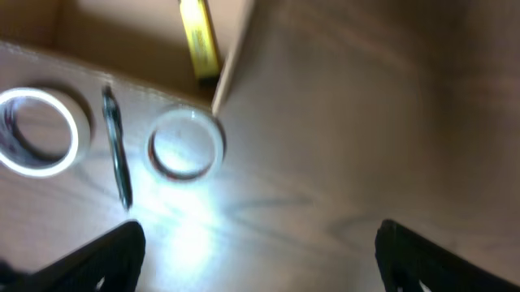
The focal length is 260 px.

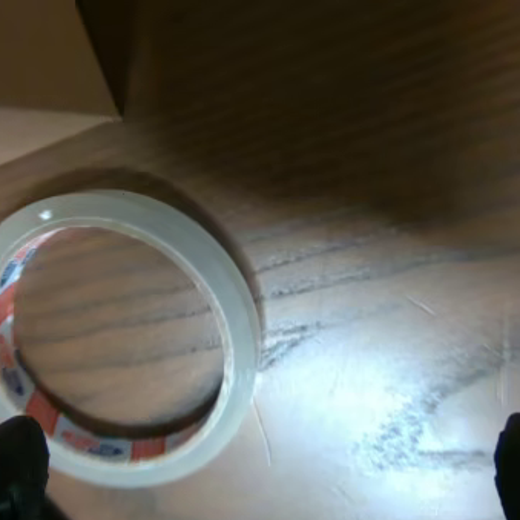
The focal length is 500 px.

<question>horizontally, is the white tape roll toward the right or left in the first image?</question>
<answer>left</answer>
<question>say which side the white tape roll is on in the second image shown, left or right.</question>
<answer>left</answer>
